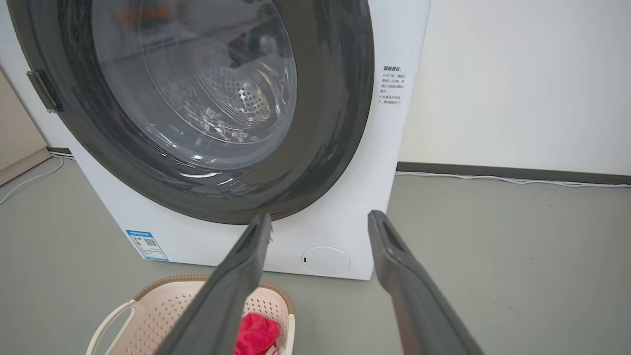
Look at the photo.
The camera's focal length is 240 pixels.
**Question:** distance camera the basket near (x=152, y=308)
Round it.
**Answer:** 0.47 metres.

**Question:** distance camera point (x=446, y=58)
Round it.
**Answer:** 0.80 metres.

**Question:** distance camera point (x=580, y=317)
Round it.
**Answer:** 0.53 metres.

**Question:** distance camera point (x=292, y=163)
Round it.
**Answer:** 0.40 metres.

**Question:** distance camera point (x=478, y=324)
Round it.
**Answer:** 0.53 metres.

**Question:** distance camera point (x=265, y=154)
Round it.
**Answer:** 0.42 metres.

